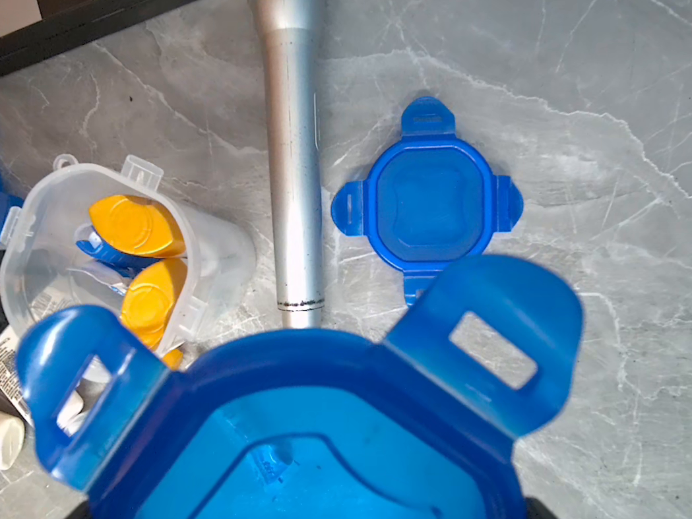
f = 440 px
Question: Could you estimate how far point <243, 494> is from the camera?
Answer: Estimated at 0.081 metres.

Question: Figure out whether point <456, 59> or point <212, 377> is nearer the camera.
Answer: That's point <212, 377>.

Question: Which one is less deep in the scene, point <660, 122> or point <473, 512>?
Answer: Point <473, 512> is nearer the lens.

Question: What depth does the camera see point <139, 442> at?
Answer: I'd say 0.078 metres.

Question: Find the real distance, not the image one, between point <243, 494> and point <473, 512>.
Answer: 0.044 metres

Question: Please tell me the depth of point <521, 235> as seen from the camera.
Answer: The depth is 0.305 metres.

